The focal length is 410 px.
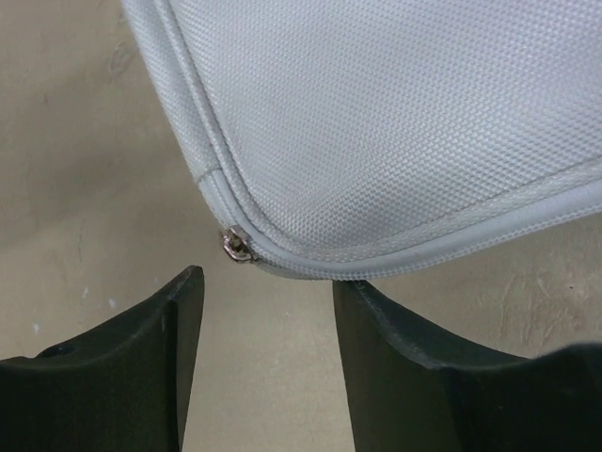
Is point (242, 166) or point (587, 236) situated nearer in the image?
point (242, 166)

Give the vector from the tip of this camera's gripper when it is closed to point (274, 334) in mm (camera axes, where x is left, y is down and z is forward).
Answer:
(3, 44, 82)

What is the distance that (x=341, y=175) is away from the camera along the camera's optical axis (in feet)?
0.398

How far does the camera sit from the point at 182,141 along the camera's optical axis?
13.7 cm

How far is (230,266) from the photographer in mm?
232

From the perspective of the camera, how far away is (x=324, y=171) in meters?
0.123

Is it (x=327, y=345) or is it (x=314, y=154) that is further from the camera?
(x=327, y=345)

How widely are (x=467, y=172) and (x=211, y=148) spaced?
7.8cm

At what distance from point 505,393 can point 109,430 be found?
58 millimetres

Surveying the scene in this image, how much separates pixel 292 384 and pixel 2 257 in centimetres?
22.2

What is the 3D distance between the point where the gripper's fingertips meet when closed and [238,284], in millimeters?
88

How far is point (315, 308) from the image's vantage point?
223 mm

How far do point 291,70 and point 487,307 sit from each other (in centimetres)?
14.9

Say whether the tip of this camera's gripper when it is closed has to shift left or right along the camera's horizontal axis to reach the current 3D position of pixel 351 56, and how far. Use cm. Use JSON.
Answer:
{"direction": "right", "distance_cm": 2.6}

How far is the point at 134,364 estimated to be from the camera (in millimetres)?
73

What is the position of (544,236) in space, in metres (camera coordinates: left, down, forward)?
(-0.110, 0.005, 0.193)

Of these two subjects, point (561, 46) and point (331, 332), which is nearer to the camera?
point (561, 46)

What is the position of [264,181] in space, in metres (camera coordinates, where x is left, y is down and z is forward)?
(0.012, -0.014, 0.132)

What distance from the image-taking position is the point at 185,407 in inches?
4.66

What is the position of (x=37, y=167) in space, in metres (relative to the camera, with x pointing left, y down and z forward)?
(0.174, -0.039, 0.257)

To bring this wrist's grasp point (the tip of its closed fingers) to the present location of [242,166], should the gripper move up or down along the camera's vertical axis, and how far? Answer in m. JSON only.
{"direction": "up", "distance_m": 0.037}

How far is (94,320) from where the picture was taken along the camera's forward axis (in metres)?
0.261

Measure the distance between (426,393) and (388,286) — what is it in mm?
151

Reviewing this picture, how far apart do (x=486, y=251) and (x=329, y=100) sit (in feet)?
0.399

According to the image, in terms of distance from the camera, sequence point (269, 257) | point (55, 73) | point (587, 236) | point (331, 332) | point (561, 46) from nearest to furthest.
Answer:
1. point (561, 46)
2. point (269, 257)
3. point (587, 236)
4. point (331, 332)
5. point (55, 73)

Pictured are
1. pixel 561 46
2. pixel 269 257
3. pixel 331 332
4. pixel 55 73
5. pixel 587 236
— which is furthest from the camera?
pixel 55 73

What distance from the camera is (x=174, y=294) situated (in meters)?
0.110
